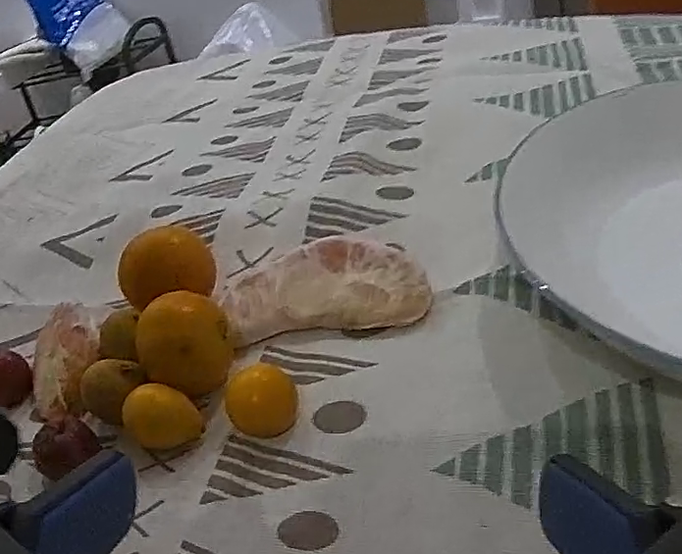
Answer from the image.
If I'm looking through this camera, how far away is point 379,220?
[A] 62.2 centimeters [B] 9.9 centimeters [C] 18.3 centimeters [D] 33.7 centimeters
D
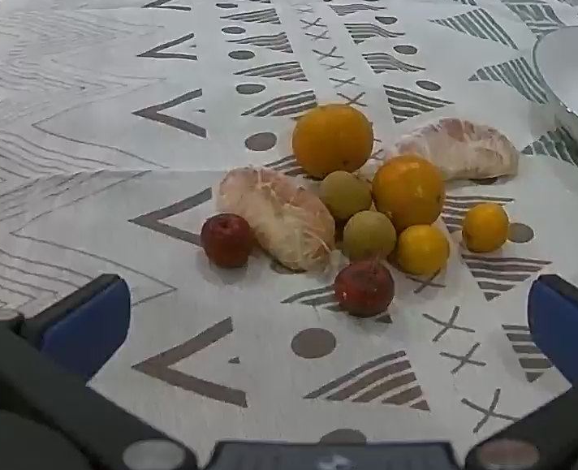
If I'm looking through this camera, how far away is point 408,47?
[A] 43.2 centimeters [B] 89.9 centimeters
A
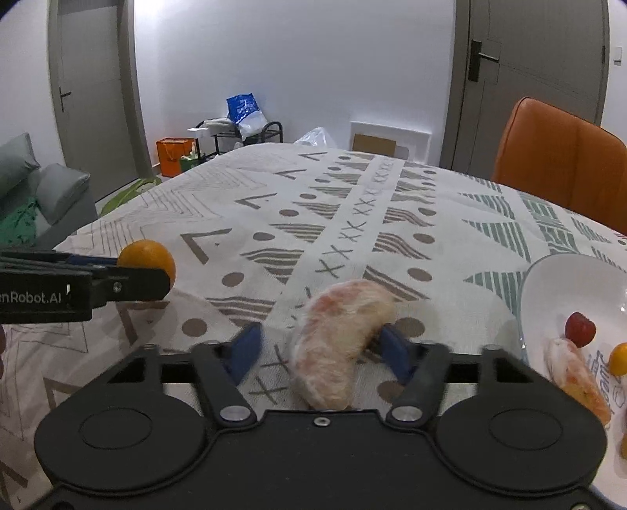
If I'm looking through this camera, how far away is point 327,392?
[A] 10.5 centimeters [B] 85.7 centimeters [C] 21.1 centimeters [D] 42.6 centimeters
A
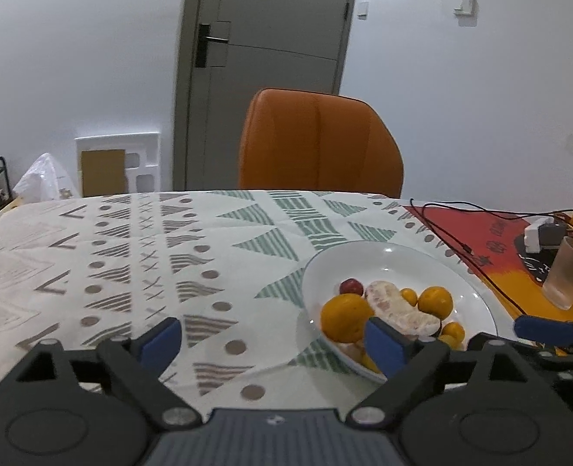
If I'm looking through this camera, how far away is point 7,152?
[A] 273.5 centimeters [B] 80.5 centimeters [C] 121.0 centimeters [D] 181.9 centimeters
C
